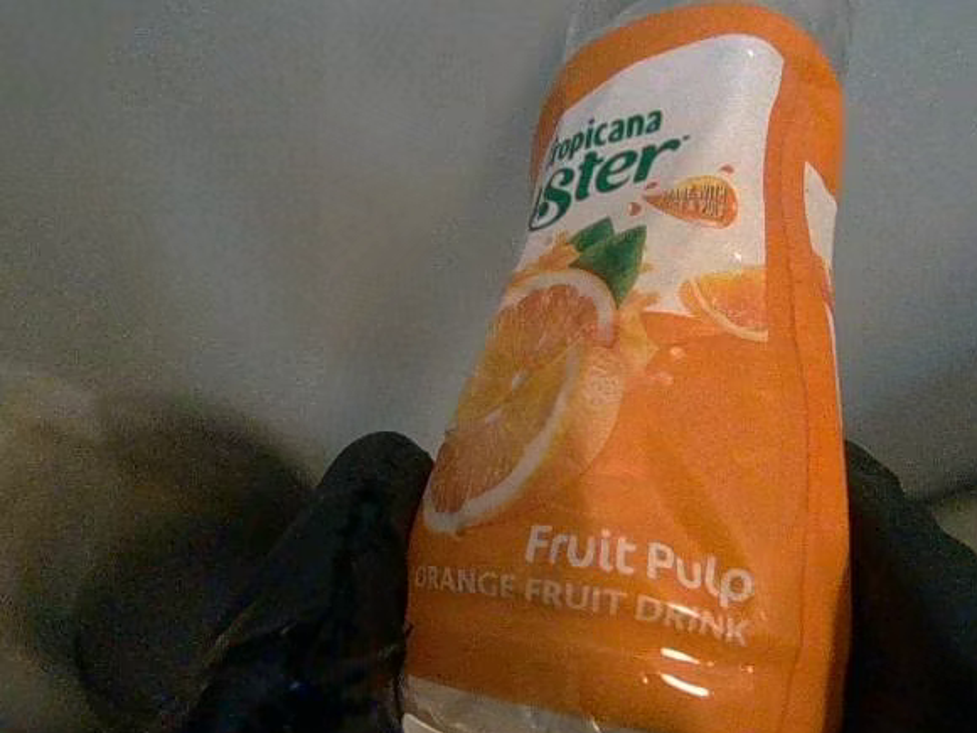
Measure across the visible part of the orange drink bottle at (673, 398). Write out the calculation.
True span ~ 4.5 cm
Opposite edges: (463, 391), (838, 404)
Apparent span = sqrt((838 - 463)**2 + (404 - 391)**2) = 375 px
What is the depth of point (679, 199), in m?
0.08
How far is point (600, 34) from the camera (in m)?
0.10
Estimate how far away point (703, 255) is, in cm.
8.0
